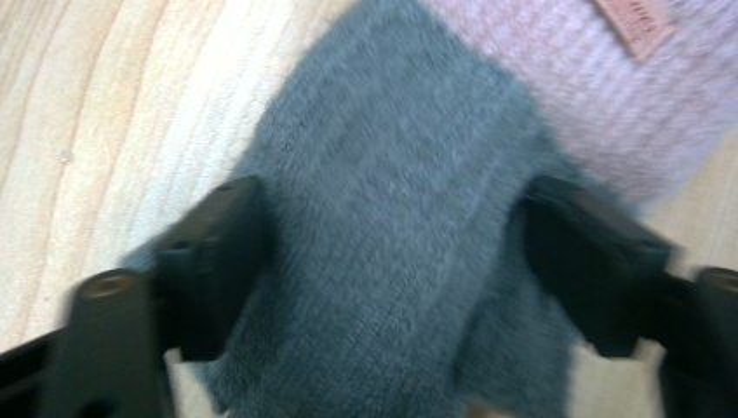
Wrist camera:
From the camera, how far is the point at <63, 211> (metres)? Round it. 0.11 metres
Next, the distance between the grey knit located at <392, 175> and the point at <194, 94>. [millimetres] 67 millimetres
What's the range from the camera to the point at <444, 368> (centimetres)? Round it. 9 centimetres
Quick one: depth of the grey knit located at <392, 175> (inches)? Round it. 4 inches
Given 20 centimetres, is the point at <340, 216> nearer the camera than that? yes
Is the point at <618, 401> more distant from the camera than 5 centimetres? yes
